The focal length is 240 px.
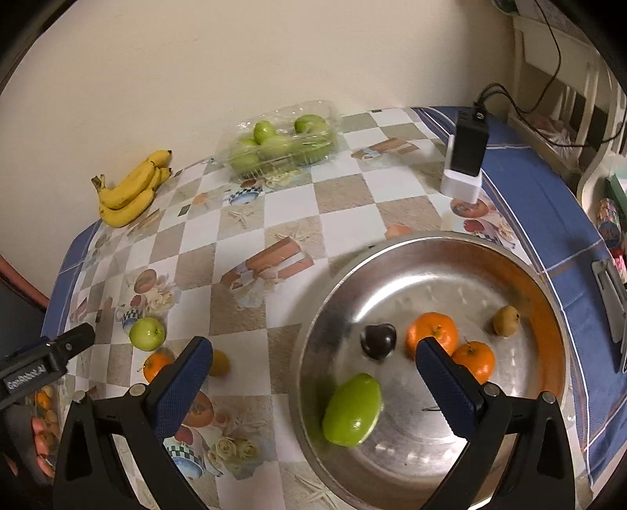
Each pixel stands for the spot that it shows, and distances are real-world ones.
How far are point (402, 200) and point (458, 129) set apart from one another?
106mm

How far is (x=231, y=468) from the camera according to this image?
14.8 cm

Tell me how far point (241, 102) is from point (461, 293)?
45.3 centimetres

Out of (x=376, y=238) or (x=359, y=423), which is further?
(x=376, y=238)

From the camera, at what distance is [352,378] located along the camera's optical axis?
0.520ft

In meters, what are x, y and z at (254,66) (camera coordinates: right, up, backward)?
(-0.102, 0.353, -0.299)

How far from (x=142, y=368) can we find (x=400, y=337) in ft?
0.933

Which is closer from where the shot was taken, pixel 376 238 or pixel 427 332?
pixel 427 332

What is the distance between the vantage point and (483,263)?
174 millimetres

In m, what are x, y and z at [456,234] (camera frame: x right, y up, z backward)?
(0.125, 0.031, -0.181)

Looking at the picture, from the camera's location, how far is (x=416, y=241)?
0.186 metres

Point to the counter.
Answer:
(549, 188)

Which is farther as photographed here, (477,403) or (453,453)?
(453,453)

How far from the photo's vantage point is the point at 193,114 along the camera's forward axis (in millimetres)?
350

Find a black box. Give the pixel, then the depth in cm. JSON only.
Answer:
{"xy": [470, 143], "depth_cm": 18.1}

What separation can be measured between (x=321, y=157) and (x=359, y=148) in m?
0.063

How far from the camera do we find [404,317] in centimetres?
18.8

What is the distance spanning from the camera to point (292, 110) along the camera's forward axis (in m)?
0.345

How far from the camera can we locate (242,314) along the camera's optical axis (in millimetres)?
225
